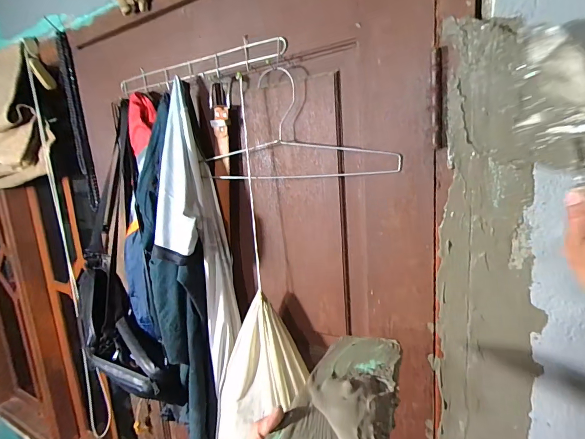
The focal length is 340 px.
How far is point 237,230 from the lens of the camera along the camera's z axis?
724 mm

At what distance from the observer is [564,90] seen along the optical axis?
0.41 metres

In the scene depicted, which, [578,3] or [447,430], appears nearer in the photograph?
[578,3]

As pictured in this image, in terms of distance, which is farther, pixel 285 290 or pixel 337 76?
pixel 285 290

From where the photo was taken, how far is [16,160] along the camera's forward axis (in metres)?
0.93

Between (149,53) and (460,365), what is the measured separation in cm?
83.5

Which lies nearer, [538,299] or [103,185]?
[538,299]

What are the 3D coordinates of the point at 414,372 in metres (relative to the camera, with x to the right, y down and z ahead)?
(0.203, 0.258, 0.595)

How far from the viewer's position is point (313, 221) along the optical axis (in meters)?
0.63

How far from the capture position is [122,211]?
2.660 feet

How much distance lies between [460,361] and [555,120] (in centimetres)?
36.7

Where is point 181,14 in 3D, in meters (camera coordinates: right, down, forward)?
(-0.219, -0.402, 0.654)

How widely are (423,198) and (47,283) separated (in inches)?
60.01

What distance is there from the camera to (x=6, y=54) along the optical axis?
2.939 feet

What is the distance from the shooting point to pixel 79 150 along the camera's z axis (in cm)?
87.6

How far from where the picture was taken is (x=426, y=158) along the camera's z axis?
522mm

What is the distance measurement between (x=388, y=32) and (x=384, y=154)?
0.573ft

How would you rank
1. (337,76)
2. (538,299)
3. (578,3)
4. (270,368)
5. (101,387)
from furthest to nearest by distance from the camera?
(101,387), (270,368), (337,76), (538,299), (578,3)

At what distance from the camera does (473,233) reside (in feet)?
1.70

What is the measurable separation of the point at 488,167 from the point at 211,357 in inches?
23.62

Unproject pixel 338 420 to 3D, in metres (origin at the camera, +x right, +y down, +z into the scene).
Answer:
(0.041, 0.184, 0.317)

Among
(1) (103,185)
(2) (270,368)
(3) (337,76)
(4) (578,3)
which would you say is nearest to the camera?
(4) (578,3)

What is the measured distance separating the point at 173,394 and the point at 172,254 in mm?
342
